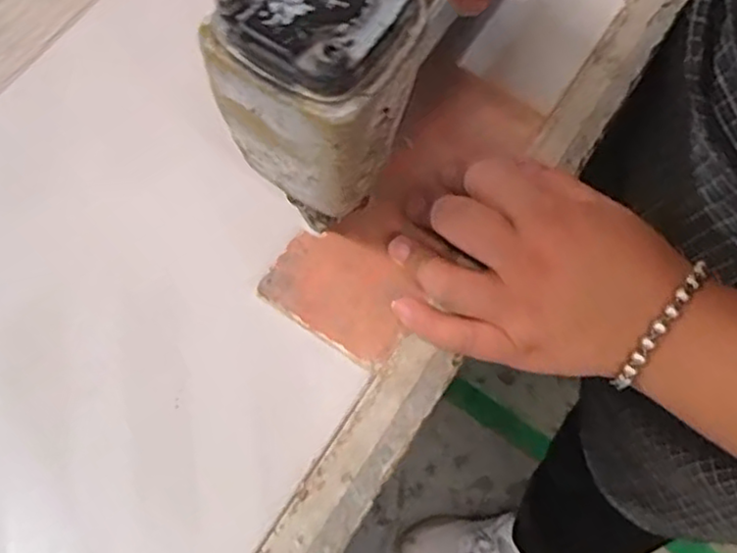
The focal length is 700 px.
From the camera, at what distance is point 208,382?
0.351 m

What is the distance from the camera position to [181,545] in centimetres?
31.9

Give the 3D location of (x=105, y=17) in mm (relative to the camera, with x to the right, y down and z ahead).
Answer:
(-155, -153, 414)

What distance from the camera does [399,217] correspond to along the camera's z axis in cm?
36.2

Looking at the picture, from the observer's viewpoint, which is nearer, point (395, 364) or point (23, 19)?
point (395, 364)

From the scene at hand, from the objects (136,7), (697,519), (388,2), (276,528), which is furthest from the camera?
(697,519)

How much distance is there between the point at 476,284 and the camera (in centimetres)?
31.9

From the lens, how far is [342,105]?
8.25 inches

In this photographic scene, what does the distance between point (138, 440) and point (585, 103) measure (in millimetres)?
297

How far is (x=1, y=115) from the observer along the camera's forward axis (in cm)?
39.0

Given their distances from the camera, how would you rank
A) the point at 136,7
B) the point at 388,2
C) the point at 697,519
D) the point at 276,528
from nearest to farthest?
the point at 388,2 → the point at 276,528 → the point at 136,7 → the point at 697,519

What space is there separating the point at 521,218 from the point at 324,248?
3.94 inches

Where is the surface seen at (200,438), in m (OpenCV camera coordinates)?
(-0.082, 0.079, 0.341)

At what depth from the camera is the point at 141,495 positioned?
32.7cm

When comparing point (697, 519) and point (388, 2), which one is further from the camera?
point (697, 519)

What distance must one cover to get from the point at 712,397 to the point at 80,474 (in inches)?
11.38

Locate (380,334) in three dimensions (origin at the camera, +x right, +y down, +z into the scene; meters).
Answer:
(0.006, 0.028, 0.341)

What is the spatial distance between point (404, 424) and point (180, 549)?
116mm

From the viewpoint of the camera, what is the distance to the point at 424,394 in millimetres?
333

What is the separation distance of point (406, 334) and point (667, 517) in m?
0.389

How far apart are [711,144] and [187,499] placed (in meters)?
0.306

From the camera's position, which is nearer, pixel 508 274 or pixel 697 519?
pixel 508 274

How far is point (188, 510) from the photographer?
32.6 cm
